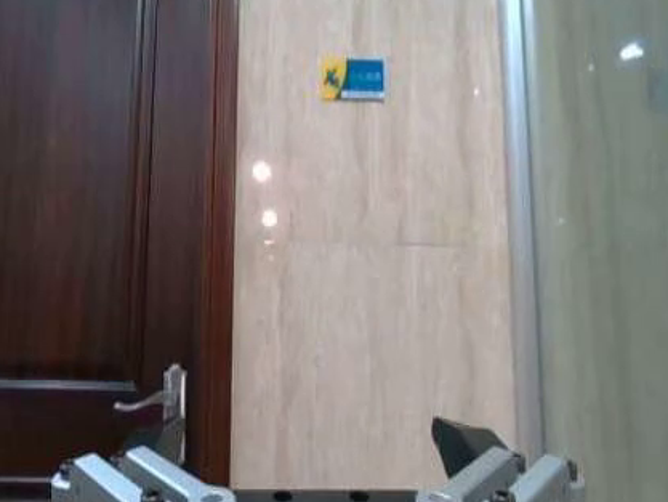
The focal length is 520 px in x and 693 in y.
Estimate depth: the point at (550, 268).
around 93.0 cm
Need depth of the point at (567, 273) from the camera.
around 89.8 cm
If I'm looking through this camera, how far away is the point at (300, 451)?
around 89.6 cm
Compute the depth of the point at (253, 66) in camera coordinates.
around 98.8 cm
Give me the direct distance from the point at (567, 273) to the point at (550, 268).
around 3.6 cm
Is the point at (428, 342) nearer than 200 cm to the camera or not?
yes
